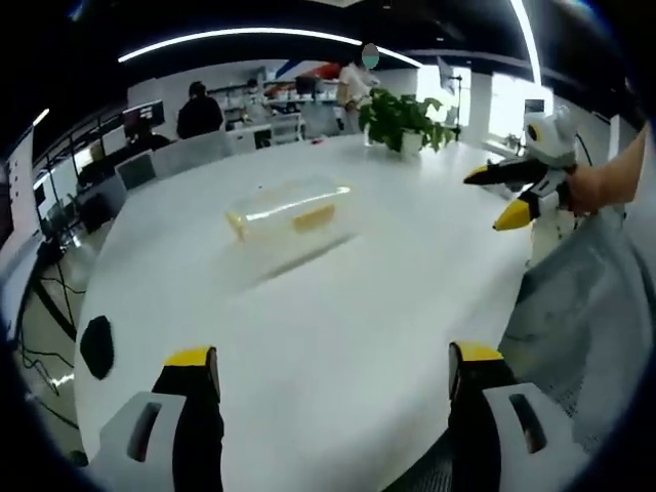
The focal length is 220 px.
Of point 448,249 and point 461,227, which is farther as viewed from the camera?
point 461,227

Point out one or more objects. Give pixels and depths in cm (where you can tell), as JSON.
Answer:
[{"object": "white table", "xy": [339, 337], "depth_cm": 20.5}, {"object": "clear container", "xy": [293, 214]}]

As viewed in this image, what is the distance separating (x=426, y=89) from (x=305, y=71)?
302.2 cm

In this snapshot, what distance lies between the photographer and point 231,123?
11.738 feet

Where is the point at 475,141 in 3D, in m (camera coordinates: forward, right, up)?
(3.905, 3.346, 2.471)

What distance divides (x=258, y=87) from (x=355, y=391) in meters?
5.07

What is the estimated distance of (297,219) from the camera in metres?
0.27

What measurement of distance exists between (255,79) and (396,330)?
5064 millimetres

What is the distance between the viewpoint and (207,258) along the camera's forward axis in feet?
0.99

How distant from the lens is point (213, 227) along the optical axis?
379 millimetres

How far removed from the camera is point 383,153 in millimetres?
865

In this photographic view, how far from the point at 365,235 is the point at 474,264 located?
0.18 m

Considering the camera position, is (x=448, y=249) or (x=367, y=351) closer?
(x=367, y=351)

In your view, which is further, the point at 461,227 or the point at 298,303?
the point at 461,227

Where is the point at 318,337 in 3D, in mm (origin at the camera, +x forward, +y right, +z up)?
(205, -15, -91)

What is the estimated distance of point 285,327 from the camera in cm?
21.4

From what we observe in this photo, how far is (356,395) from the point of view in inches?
6.11

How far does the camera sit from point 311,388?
16.0 centimetres
